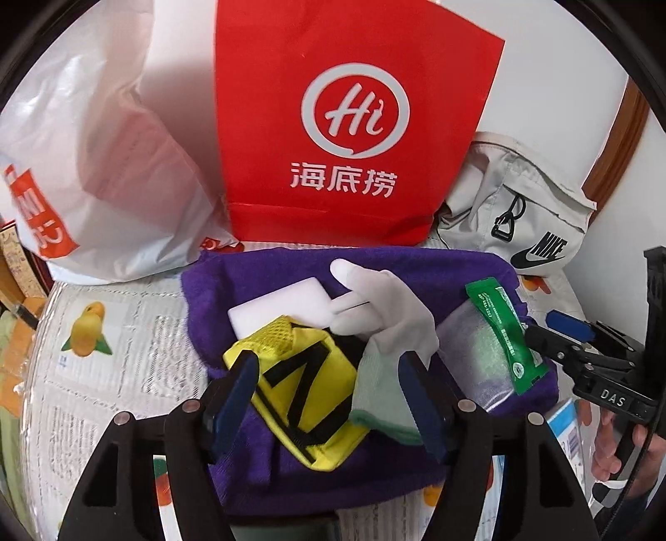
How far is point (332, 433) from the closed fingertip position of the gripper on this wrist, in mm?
61

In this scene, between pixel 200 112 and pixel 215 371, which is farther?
pixel 200 112

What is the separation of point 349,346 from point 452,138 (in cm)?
20.1

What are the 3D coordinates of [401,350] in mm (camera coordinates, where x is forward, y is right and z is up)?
(189, 56, -47)

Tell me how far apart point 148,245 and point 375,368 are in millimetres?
221

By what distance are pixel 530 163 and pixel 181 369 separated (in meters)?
0.42

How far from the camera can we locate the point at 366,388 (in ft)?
0.53

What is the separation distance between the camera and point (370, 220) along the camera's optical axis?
0.26 metres

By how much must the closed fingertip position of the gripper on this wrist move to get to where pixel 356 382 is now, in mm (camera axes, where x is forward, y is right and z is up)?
(35, 19, -28)

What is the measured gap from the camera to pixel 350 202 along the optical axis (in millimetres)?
237

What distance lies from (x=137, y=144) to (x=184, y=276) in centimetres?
12.3

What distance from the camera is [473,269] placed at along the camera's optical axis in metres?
0.28

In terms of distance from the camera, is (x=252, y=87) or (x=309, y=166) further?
(x=309, y=166)

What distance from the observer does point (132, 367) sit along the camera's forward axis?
172 millimetres

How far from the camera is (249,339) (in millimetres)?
150

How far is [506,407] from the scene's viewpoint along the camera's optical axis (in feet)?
0.61

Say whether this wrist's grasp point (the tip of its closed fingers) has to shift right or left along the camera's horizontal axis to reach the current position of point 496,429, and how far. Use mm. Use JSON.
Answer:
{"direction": "right", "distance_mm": 57}

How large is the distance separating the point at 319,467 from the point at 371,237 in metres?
0.23

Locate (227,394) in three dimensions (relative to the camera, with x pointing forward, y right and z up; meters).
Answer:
(0.081, -0.036, -0.038)

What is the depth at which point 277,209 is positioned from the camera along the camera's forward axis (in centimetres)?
24.2

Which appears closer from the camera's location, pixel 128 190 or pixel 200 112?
pixel 128 190

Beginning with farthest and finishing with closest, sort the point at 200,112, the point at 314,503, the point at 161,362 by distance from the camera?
the point at 200,112 → the point at 161,362 → the point at 314,503

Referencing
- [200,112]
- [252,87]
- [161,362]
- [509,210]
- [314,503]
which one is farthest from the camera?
[509,210]

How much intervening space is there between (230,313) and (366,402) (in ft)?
0.39

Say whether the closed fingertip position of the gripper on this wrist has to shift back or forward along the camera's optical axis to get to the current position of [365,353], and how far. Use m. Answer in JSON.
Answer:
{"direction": "forward", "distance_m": 0.056}

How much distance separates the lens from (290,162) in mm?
200

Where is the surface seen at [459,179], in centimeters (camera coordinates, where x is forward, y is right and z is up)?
(26.4, 16.0, 13.4)
